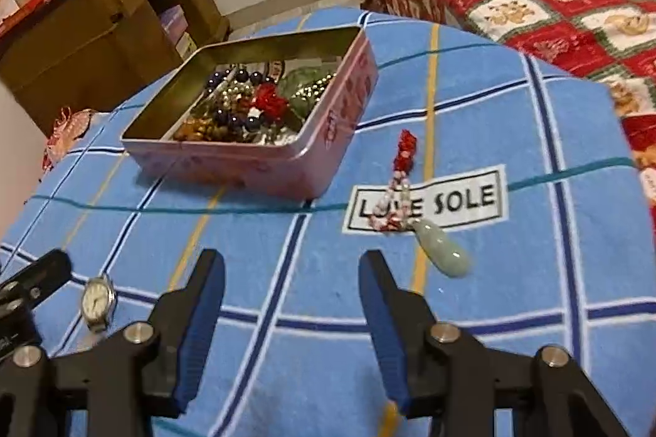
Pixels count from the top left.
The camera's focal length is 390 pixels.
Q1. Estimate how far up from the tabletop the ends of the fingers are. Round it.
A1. The fingertips are 8 centimetres off the tabletop.

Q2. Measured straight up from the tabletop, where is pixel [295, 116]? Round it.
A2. Measured up from the tabletop, pixel [295, 116] is at 2 centimetres.

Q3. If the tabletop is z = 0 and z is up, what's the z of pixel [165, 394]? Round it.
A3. Relative to the tabletop, the height of pixel [165, 394] is 12 centimetres.

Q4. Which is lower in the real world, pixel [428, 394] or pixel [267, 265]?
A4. The one that's lower is pixel [267, 265].

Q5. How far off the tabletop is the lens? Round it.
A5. The camera is 18 centimetres above the tabletop.

